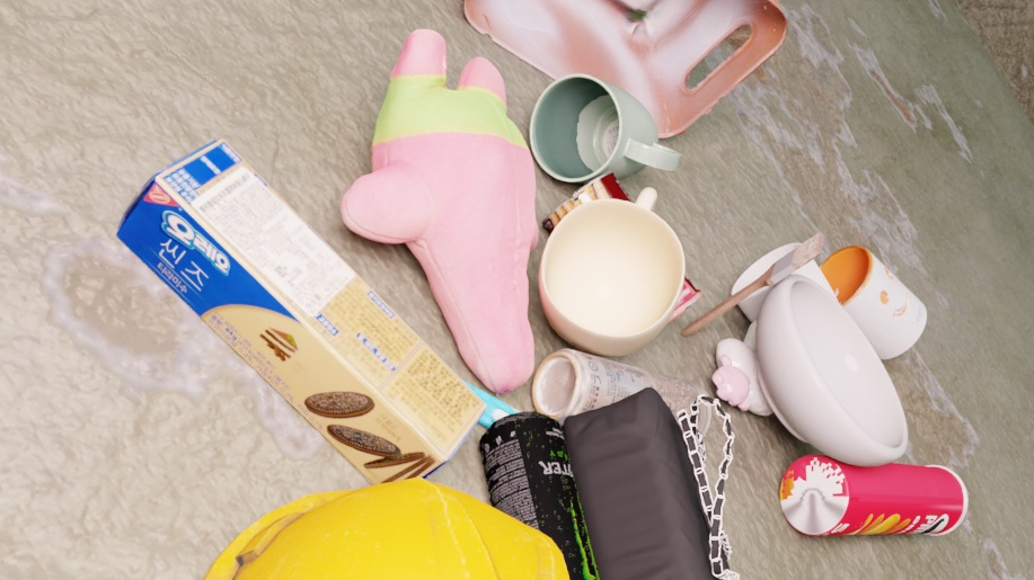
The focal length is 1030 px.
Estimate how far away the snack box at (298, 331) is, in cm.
56.5
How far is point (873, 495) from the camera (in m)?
0.902
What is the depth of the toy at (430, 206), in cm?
68.5
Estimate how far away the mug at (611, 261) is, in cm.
72.5
